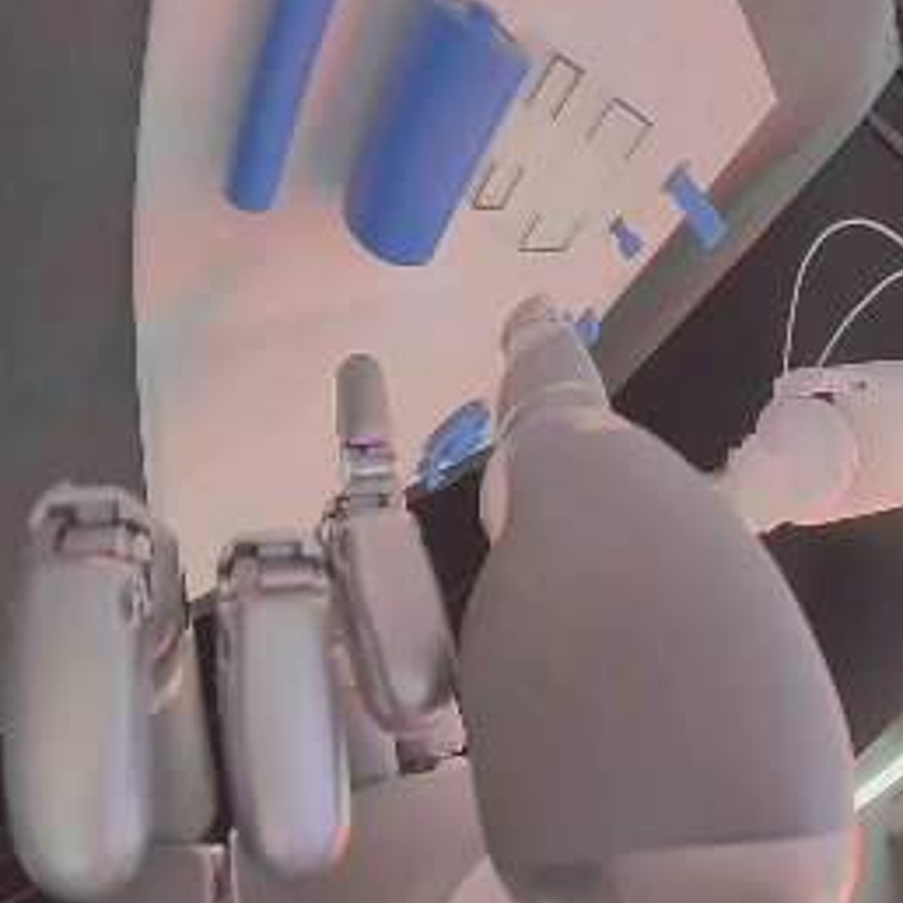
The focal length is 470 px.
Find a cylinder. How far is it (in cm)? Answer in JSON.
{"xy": [453, 78], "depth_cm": 9.8}
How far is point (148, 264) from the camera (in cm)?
10.8
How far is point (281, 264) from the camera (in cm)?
14.4
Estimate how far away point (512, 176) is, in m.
0.165
